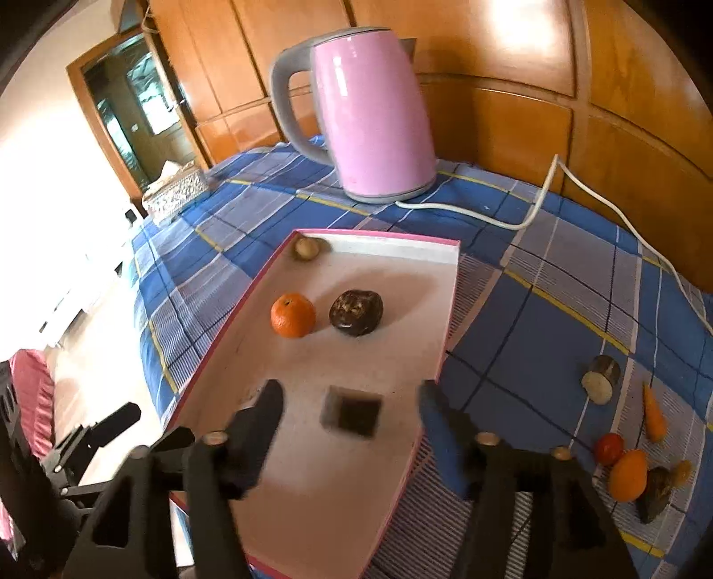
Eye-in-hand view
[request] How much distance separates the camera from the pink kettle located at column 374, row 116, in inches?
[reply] 10.1 in
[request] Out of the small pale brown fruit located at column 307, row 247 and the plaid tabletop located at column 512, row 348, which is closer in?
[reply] the plaid tabletop
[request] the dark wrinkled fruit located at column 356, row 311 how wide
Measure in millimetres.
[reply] 45 mm
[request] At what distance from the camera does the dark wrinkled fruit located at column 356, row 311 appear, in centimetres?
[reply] 21.5 cm
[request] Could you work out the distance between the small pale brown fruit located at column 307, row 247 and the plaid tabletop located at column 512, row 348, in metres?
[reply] 0.225 m
